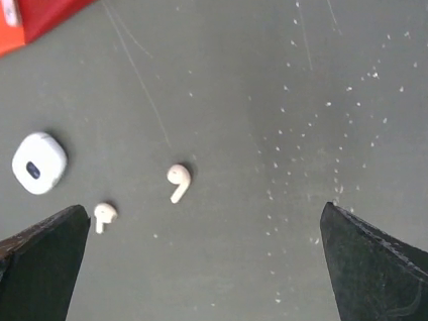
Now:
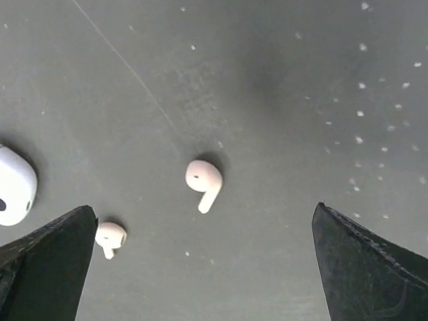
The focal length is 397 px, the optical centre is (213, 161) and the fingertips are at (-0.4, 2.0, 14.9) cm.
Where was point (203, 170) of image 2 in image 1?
[180, 170]
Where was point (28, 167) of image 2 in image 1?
[63, 154]
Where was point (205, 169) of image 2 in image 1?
[181, 170]
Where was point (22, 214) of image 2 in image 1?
[48, 187]
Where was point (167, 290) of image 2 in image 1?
[133, 266]
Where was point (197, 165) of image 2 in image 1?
[176, 167]
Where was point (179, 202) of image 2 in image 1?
[159, 195]
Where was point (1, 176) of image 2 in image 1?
[42, 155]
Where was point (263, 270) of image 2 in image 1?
[204, 254]
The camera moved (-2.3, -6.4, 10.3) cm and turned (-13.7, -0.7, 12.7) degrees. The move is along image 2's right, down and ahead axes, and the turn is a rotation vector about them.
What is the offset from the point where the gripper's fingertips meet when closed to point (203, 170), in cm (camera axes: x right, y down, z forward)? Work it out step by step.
In image 1: (180, 170)
Lens distortion: small
Without the rotation = (180, 170) rotated by (13.7, 0.7, -12.7) degrees = (176, 81)
Shift in y = 81 - 170 = -89 px
Pixels from centre = 81 - 161 = -80 px
Depth = (focal length · move down - pixels from centre · move ahead) / shift = (397 · (-6.4) - (-80) · 10.3) / (-89) = (-2540.8 - (-824)) / (-89) = -1716.8 / (-89) = 19.3 cm
Right of the camera = (x - centre x) · depth / focal length = (203 - 213) · 19.3 / 397 = -0.5 cm
Down from the camera = (y - centre y) · depth / focal length = (170 - 161) · 19.3 / 397 = 0.4 cm
From the fingertips = (right, down, depth) - fingertips = (-0.5, 0.4, 19.3) - (-0.4, 2.0, 14.9) = (-0.1, -1.6, 4.4) cm
Would the fingertips close on that exact spot? no
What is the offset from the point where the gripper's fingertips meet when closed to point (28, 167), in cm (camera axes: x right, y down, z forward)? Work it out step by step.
In image 1: (63, 154)
Lens distortion: small
Without the rotation = (63, 154) rotated by (13.7, 0.7, -12.7) degrees = (57, 92)
Shift in y = 92 - 167 = -75 px
Pixels from centre = 92 - 161 = -69 px
Depth = (focal length · move down - pixels from centre · move ahead) / shift = (397 · (-6.4) - (-69) · 10.3) / (-75) = (-2540.8 - (-710.7)) / (-75) = -1830.1 / (-75) = 24.4 cm
Right of the camera = (x - centre x) · depth / focal length = (28 - 213) · 24.4 / 397 = -11.4 cm
Down from the camera = (y - centre y) · depth / focal length = (167 - 161) · 24.4 / 397 = 0.4 cm
From the fingertips = (right, down, depth) - fingertips = (-11.4, 0.4, 24.4) - (-0.4, 2.0, 14.9) = (-11.0, -1.6, 9.5) cm
Would the fingertips close on that exact spot? no
